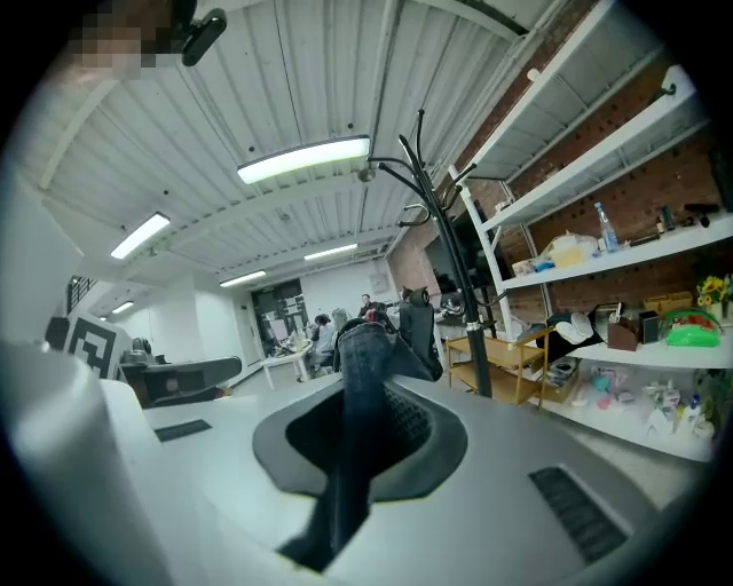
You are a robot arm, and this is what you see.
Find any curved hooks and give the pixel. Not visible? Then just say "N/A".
(410, 184)
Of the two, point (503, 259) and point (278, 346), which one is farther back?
Point (278, 346)
